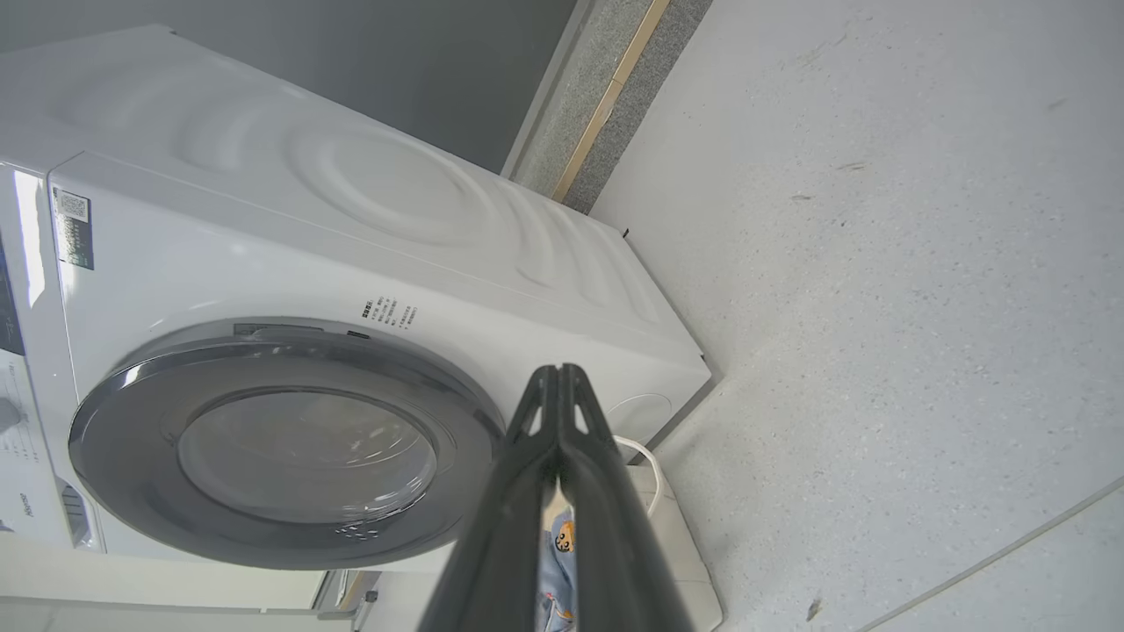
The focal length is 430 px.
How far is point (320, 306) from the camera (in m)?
0.428
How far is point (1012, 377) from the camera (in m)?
0.365
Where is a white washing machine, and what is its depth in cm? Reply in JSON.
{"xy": [294, 297], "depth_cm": 41.5}
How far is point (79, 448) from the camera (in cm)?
39.9
